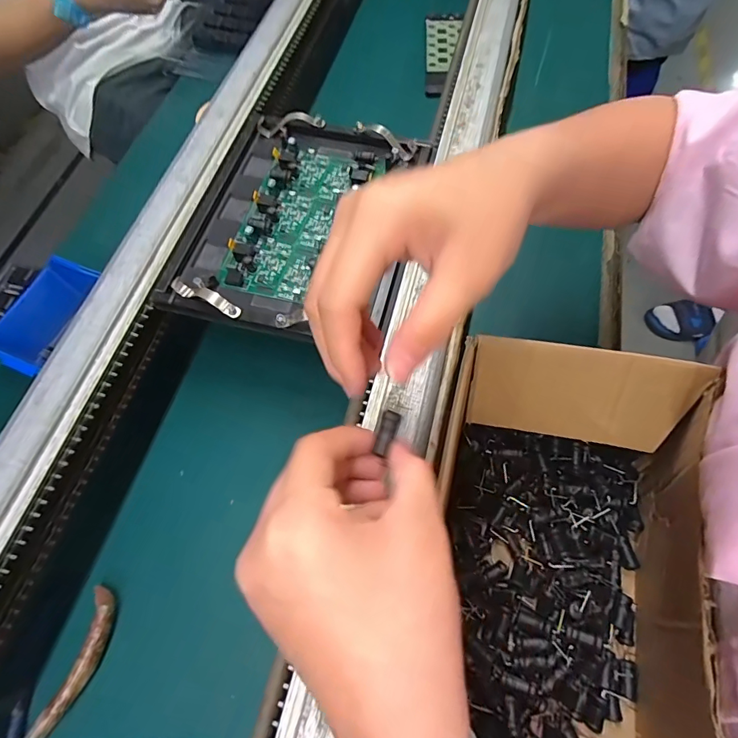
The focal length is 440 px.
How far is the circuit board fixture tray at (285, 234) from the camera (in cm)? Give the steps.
Endpoints: (155, 302), (431, 146)
True span ~ 30.7 cm
Span in the image = sqrt((431 - 155)**2 + (302 - 146)**2) = 317 px
Distance = focal length * true span / span in the image = 440 * 30.7 / 317 = 42.6 cm
